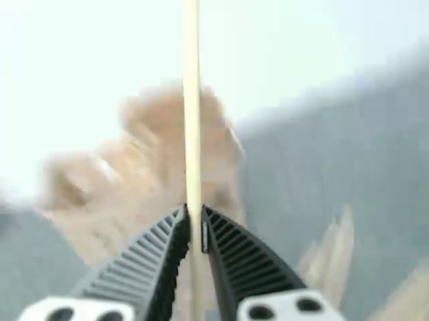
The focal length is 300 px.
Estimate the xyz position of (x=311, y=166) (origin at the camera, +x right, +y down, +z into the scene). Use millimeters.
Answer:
(131, 11, 390)

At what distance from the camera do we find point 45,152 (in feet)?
1.336

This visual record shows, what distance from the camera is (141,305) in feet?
0.249

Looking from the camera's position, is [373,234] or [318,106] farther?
[318,106]

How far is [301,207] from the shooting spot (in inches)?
13.63

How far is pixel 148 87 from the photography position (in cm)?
41.4

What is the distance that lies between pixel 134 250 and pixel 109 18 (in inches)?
13.09

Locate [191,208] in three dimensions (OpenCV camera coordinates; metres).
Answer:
(-0.007, 0.021, 0.125)

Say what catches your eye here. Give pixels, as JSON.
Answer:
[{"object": "single chopstick", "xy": [192, 100]}]

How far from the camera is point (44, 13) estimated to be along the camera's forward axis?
1.086ft

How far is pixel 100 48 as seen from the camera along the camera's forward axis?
369mm

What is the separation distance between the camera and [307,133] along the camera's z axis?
0.433 m

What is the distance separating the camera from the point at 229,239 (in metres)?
0.104

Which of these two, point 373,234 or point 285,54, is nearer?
point 373,234

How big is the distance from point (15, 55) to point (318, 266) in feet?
1.303

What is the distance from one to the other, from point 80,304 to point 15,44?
36.4 centimetres

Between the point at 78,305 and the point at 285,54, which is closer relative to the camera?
the point at 78,305

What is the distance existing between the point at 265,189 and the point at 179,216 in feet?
0.859
